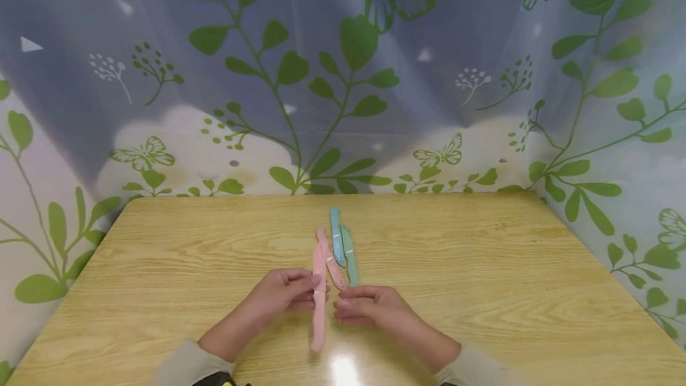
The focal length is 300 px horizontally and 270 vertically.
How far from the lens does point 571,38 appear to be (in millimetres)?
491

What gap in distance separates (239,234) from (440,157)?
0.46m

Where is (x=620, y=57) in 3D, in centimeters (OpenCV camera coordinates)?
(45.6, -24.8, 47.6)

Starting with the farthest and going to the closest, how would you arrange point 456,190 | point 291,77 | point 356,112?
point 456,190, point 356,112, point 291,77

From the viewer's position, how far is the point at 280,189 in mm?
701

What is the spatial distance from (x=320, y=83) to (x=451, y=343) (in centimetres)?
46.4

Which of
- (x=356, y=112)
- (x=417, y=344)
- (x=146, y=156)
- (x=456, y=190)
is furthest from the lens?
(x=456, y=190)

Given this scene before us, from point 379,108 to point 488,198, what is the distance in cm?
42.3

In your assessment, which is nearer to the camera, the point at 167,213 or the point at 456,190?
the point at 167,213

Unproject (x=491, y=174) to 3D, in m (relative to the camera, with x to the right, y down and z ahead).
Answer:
(0.358, -0.050, 0.712)

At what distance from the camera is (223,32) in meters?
0.42

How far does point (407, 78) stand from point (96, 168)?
0.62m

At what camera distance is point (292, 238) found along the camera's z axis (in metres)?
0.62

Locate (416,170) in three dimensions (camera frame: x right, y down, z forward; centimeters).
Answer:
(16.8, -5.8, 67.5)

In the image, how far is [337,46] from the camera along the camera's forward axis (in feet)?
1.45

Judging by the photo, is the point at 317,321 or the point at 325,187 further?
the point at 325,187

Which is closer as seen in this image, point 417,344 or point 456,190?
point 417,344

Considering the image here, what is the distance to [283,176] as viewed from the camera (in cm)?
66.3

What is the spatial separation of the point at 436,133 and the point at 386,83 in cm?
16.9

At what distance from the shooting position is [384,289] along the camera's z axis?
17.83 inches

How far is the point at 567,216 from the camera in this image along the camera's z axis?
681 millimetres

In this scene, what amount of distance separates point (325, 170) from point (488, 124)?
1.176 feet

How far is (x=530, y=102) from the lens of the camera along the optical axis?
1.811ft
